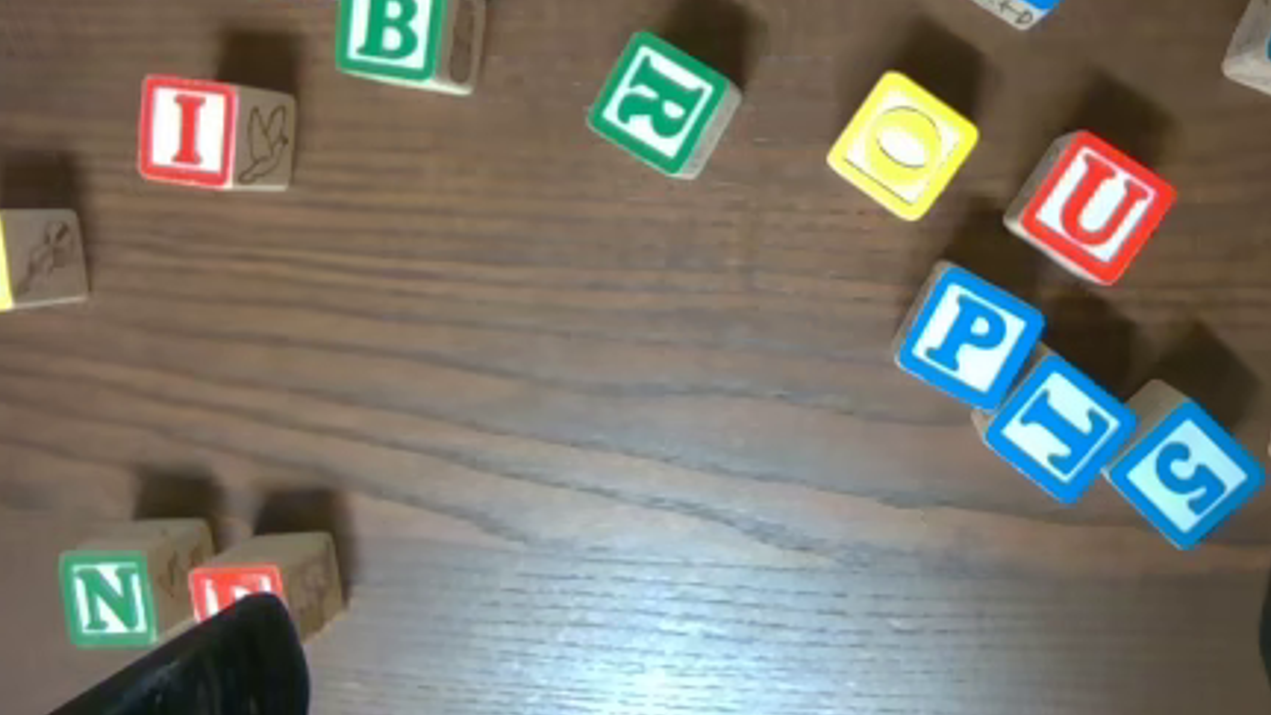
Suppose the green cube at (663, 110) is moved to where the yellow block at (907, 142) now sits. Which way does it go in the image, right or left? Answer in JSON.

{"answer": "right"}

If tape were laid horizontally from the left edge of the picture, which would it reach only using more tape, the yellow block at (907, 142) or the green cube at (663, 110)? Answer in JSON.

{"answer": "the yellow block"}

